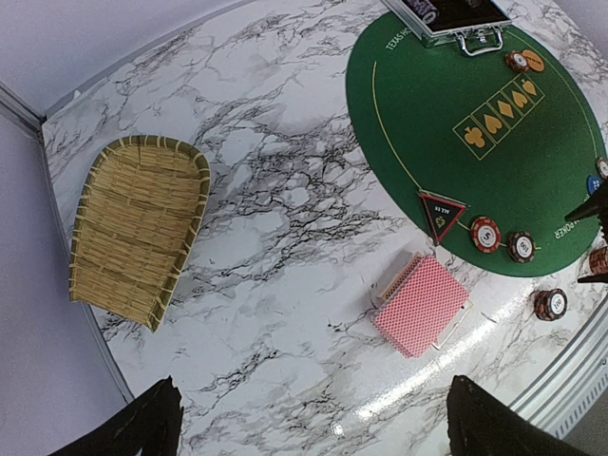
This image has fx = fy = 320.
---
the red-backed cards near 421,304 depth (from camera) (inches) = 12
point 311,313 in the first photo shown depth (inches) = 13
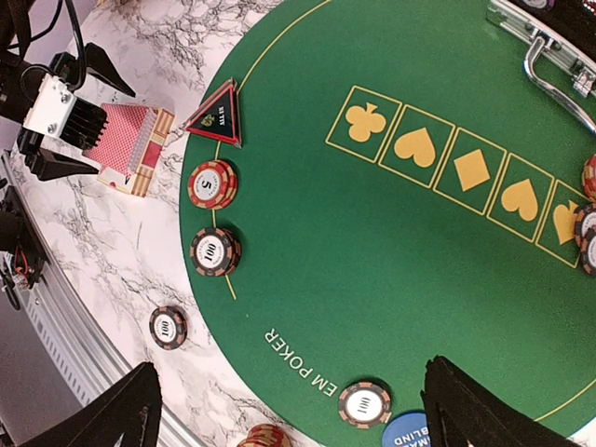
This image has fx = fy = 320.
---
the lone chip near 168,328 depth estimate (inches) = 10
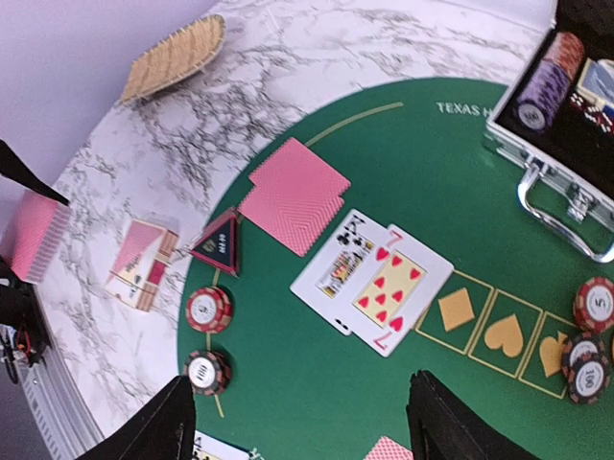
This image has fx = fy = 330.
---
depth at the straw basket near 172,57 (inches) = 19
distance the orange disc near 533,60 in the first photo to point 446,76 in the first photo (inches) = 9
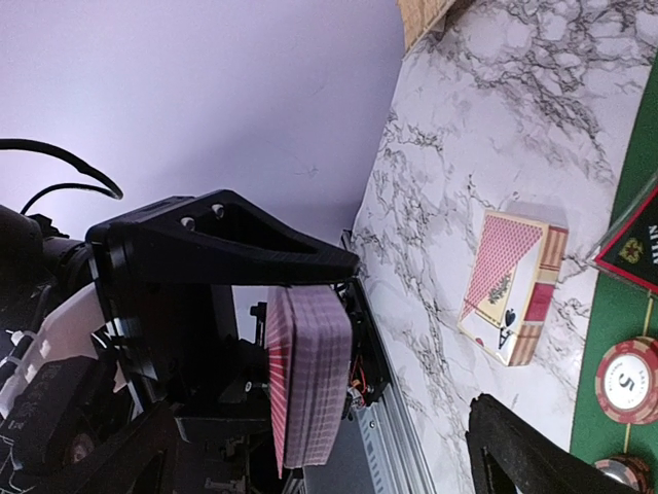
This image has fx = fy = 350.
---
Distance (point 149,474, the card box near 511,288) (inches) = 8
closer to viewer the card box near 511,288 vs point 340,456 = card box near 511,288
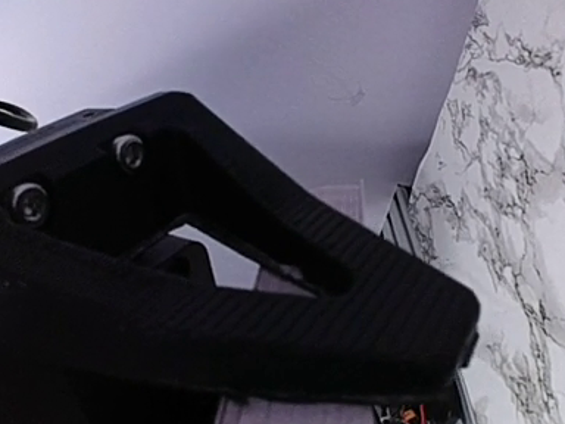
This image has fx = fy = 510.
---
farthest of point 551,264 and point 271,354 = point 551,264
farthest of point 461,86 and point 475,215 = point 461,86
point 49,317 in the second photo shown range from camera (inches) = 13
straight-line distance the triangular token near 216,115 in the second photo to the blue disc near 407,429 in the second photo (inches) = 12
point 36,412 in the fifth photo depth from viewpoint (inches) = 3
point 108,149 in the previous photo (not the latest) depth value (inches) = 19
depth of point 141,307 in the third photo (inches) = 12
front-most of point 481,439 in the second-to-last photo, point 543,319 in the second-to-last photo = point 481,439 in the second-to-last photo
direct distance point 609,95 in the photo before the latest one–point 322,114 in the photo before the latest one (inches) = 17
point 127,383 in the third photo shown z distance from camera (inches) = 11
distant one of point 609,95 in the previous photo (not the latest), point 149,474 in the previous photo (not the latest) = point 609,95 in the previous photo (not the latest)
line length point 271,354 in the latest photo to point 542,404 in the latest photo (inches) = 11
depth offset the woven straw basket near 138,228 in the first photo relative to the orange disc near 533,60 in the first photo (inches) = -3
